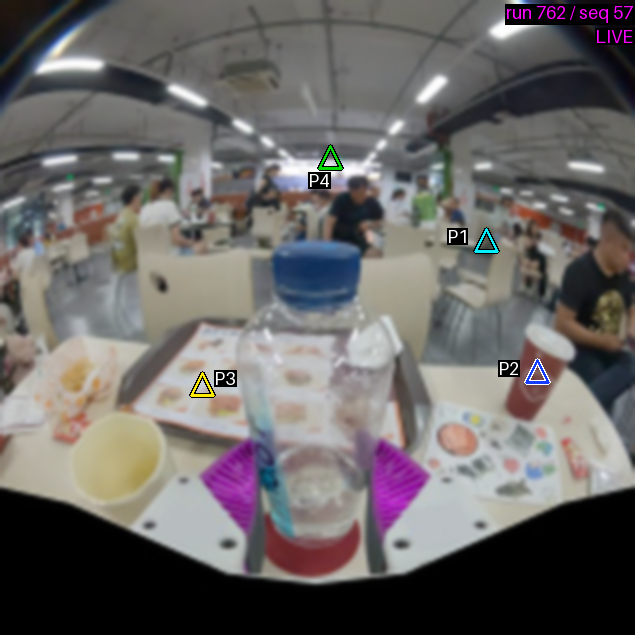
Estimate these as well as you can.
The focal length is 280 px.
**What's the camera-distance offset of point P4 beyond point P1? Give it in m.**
1.42 metres

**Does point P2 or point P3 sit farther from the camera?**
point P3

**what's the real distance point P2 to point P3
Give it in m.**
0.47 metres

